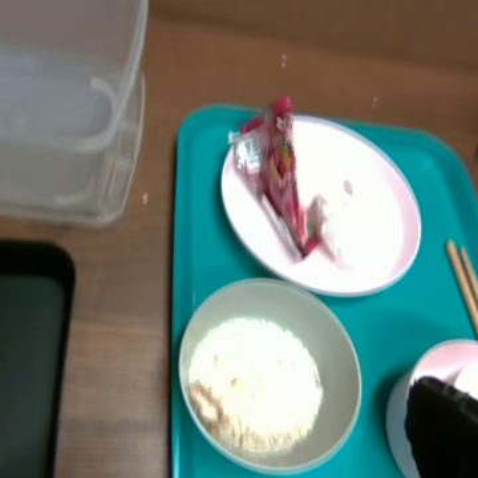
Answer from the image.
- How far should I advance the hand so its fingertips are level with the white plate at 339,157? Round it.
- Approx. 35 cm.
- Compute the lateral displacement of the white plate at 339,157 from the center of the fingertips. Round it.
- Right by 13 cm.
